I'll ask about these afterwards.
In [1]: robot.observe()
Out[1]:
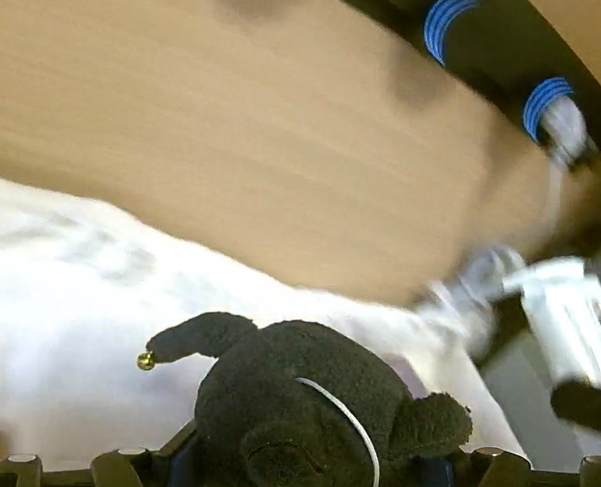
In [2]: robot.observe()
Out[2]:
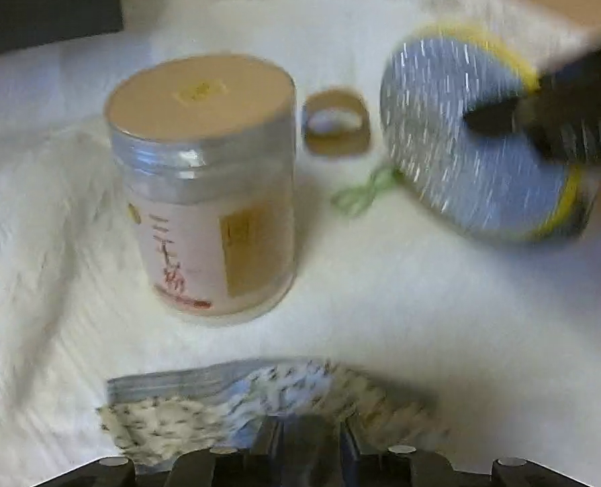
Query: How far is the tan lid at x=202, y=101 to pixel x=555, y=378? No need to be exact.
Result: About 0.19 m.
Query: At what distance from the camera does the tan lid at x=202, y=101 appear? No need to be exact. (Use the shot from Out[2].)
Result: Approximately 0.19 m.
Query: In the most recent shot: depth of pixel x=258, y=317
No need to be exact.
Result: About 0.23 m.
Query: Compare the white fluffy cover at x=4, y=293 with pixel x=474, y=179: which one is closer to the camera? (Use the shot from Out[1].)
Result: That's the white fluffy cover at x=4, y=293.
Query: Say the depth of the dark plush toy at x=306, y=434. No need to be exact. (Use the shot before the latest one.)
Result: The depth is 0.11 m.
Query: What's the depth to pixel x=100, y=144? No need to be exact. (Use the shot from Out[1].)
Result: Its depth is about 0.33 m.
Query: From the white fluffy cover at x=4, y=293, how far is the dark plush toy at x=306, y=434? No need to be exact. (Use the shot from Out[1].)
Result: approx 0.26 m
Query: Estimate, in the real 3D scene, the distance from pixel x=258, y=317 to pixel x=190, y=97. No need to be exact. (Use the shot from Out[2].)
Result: About 0.11 m, straight-line.
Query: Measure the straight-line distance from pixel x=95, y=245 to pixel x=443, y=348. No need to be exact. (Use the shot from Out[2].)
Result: About 0.19 m.
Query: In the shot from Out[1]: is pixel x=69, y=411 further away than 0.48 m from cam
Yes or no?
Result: No
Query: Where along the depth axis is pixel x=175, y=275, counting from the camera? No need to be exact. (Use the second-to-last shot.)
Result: That's 0.37 m.
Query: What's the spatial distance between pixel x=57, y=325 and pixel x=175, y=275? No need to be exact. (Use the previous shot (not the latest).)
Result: The distance is about 0.10 m.
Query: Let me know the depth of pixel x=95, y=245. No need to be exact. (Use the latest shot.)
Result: The depth is 0.26 m.
